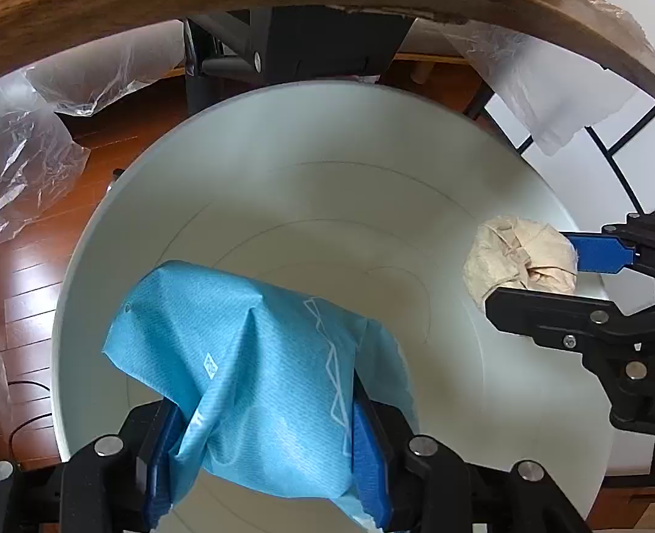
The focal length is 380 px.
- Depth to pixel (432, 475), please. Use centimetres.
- 6.5cm.
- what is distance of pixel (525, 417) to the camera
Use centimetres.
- 21.1cm.
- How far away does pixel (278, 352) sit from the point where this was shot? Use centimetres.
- 8.6cm.
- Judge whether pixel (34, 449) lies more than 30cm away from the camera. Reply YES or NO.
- YES.
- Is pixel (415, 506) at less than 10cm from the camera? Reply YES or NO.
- YES.
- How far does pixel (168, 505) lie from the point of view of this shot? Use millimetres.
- 64mm.
